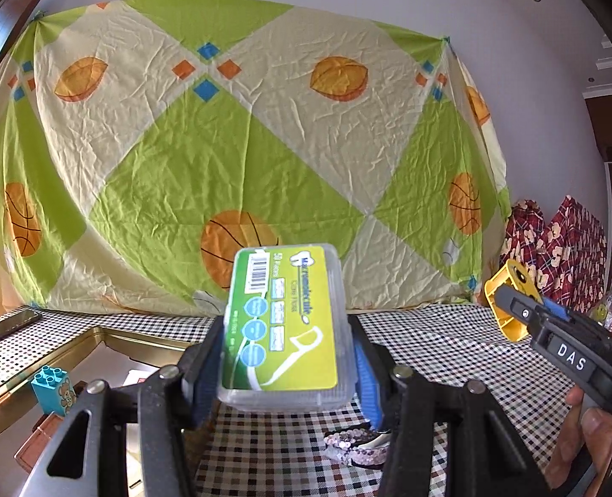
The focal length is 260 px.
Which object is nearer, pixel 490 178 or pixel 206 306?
pixel 206 306

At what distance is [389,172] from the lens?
0.51 m

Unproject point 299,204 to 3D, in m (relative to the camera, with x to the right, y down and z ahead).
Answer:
(-0.011, -0.079, 0.461)

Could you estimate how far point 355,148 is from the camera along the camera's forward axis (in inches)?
19.00

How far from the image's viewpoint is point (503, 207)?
0.66m

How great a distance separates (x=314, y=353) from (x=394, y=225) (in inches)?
18.63

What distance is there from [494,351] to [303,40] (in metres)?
0.71

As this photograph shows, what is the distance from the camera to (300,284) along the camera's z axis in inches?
4.47

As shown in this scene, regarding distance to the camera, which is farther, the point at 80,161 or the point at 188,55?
the point at 188,55

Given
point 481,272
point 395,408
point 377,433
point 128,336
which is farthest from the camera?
point 481,272

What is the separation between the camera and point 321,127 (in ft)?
1.51

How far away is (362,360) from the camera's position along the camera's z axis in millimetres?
89

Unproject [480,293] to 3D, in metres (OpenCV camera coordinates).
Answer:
(0.483, 0.119, 0.591)

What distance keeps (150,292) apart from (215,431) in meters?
0.33

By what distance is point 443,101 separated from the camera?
1.776 ft

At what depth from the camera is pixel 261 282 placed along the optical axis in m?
0.12

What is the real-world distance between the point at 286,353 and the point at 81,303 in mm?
529

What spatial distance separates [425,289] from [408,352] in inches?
9.21

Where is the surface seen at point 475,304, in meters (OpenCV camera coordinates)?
(0.436, 0.138, 0.547)

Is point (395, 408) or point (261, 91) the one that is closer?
point (395, 408)

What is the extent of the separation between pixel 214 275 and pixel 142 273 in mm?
144

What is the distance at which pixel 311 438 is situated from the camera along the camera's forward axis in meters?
0.20

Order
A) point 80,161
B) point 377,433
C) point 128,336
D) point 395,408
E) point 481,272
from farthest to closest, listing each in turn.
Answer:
point 481,272 > point 80,161 > point 128,336 > point 377,433 > point 395,408
